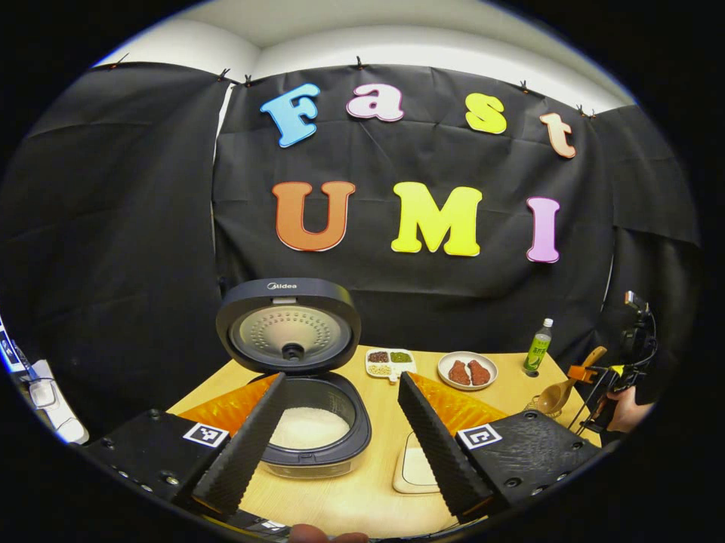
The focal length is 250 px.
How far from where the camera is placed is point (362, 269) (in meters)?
0.891

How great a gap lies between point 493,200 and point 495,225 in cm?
11.3

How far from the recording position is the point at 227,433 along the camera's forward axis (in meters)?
0.059

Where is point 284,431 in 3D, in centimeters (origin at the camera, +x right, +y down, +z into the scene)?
(-14.1, 33.4, 33.2)

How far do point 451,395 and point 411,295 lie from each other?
0.793 metres

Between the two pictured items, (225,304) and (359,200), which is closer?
(225,304)

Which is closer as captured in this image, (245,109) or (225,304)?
(225,304)

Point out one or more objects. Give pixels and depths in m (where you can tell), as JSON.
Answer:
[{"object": "counter", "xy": [354, 498]}, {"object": "wooden spoon", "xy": [563, 390]}, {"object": "rice cooker", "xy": [309, 422], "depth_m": 0.376}]

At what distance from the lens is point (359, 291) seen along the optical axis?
2.954 ft

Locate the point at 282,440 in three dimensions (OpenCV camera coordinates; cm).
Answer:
(-13.6, 33.6, 30.4)

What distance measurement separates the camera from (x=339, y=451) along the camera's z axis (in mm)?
244

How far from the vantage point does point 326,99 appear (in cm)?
72.4

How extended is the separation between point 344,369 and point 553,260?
89.5cm

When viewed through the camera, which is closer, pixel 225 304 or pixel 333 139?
pixel 225 304

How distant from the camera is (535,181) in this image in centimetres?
70.6

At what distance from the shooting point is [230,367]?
58.7 cm

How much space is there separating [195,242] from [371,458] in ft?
3.208

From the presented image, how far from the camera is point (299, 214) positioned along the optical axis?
0.859 m
